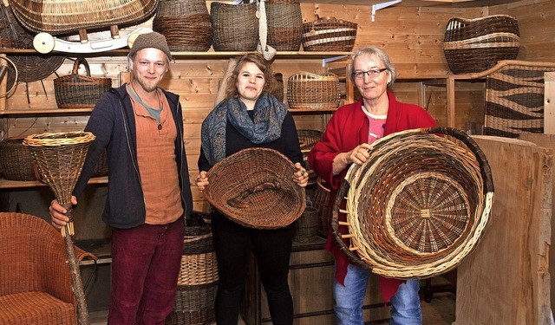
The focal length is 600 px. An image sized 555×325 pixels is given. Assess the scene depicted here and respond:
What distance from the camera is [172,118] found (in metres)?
2.46

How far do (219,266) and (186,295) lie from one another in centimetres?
76

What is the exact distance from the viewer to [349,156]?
2096 mm

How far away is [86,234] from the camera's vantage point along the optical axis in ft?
12.1

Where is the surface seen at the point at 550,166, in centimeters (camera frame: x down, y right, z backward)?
(1, 93, -204)

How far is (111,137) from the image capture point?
2303 millimetres

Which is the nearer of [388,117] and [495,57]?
[388,117]

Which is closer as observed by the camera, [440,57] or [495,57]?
[495,57]

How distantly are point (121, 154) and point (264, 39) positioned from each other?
4.50 ft

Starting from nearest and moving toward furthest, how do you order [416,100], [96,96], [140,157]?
1. [140,157]
2. [96,96]
3. [416,100]

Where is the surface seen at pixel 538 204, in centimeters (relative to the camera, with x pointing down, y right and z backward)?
(15, 90, -208)

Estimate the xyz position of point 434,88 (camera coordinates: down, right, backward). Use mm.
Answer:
(-515, 1100, -4188)

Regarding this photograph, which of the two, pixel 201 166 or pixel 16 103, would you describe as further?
pixel 16 103

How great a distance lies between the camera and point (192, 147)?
149 inches

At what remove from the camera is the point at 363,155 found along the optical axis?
2045 millimetres

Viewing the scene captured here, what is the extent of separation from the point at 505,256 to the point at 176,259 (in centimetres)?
131

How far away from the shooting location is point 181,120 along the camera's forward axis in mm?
2539

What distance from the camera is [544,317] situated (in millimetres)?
2082

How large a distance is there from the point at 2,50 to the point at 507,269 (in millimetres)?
2711

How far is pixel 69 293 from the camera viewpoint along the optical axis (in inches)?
93.0

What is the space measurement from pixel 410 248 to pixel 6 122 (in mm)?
2513

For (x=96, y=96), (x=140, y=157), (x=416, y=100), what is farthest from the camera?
(x=416, y=100)

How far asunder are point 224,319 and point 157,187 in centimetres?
65
